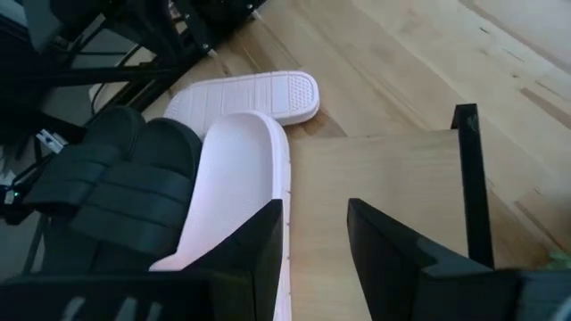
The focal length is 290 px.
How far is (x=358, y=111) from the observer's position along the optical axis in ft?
1.315

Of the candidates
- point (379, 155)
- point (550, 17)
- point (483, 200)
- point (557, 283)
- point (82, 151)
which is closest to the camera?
point (557, 283)

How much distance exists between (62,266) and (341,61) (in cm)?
42.3

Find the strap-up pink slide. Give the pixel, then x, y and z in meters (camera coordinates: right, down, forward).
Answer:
[241,178], at (-0.039, 0.014, 0.227)

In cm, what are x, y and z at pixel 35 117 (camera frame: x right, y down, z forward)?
(-44.7, -7.7, 49.9)

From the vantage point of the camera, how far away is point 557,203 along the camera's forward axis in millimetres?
287

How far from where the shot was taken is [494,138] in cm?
32.5

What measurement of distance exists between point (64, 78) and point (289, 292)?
0.500 meters

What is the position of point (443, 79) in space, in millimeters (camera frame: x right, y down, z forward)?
(196, -104, 366)

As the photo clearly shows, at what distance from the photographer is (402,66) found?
394mm

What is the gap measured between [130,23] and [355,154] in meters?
0.301

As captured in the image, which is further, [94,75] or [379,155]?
[94,75]

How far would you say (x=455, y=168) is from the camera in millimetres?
195

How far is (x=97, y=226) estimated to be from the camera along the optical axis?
226mm

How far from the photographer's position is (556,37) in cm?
32.9

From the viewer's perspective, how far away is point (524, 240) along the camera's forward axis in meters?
0.289

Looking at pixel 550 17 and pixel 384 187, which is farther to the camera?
pixel 550 17

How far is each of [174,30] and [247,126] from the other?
237mm
